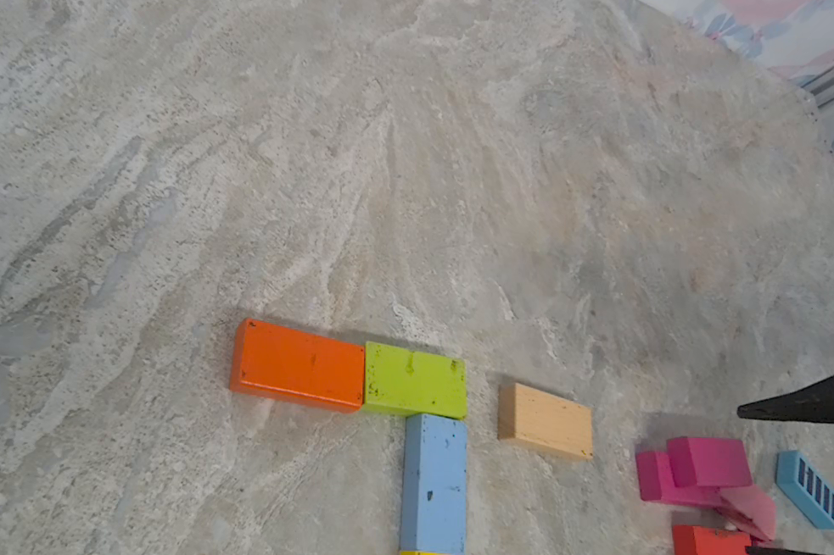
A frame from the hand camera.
Actual length of the orange block located at x=299, y=368, please. Reply in plain English. In the real world, the longest dimension of the orange block located at x=299, y=368 is about 62 millimetres.
In this image, is the orange block located at x=299, y=368 narrower than 10 millimetres? no
Find the true width of the light blue block located at x=435, y=438. Reply in plain English. To grasp the light blue block located at x=435, y=438, the gripper must open about 30 millimetres.
What's the z-distance of the orange block located at x=299, y=368 from the camera? Reply in plain English. The photo places the orange block located at x=299, y=368 at a depth of 257 millimetres.
How much jaw opening does the green block located at x=412, y=381 require? Reply in plain English. The true width of the green block located at x=412, y=381 is 29 millimetres.
